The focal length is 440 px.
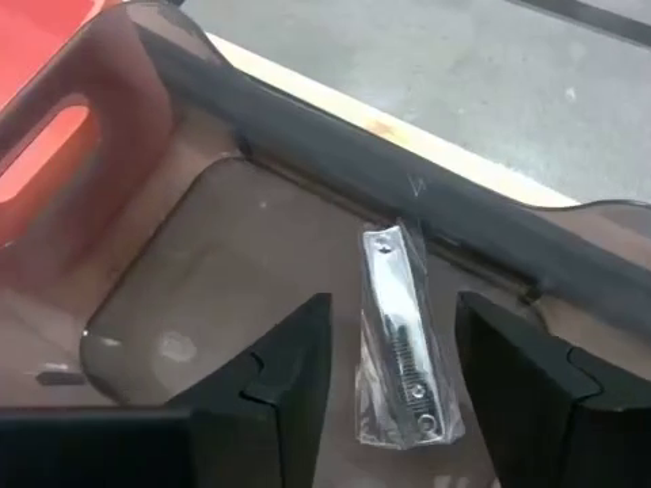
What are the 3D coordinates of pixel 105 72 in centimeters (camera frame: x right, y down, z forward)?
(-8.0, -6.3, 16.8)

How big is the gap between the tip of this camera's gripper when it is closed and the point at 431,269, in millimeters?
79

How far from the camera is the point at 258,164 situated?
216 mm

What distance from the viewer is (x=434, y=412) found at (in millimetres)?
157

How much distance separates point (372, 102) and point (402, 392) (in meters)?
1.141

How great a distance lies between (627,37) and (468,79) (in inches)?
18.12

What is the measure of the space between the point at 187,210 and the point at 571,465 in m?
0.191

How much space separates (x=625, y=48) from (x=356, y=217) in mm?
1350

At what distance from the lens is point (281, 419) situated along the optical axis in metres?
0.061

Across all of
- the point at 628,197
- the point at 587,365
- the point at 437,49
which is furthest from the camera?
the point at 437,49

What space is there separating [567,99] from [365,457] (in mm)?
1225

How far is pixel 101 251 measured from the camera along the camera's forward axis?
0.685 feet

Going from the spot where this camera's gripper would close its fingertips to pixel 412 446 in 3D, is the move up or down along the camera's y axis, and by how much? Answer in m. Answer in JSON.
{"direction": "down", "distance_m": 0.053}

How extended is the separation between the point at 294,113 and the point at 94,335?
5.17 inches

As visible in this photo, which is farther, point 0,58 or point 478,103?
point 478,103

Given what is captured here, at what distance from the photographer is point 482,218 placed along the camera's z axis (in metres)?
0.169

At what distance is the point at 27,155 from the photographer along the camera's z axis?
15.7 centimetres

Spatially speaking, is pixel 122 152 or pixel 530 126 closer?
pixel 122 152

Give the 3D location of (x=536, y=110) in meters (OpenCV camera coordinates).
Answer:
(0.554, -0.352, 1.117)

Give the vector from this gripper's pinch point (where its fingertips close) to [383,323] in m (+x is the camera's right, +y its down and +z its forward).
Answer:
(0.003, 0.012, 0.060)

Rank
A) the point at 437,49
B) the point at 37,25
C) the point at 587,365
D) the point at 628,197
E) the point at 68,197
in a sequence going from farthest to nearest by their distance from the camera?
the point at 437,49, the point at 628,197, the point at 37,25, the point at 68,197, the point at 587,365

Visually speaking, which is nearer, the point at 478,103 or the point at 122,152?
the point at 122,152

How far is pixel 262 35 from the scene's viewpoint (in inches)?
53.63

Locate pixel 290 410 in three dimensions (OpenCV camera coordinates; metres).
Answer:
(-0.005, 0.025, 0.066)

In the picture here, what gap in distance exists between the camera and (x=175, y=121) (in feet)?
0.717

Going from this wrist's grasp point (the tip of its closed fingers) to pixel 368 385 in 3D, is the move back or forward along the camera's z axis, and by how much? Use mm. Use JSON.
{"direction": "forward", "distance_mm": 56}

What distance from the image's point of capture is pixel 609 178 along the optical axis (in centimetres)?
102.1
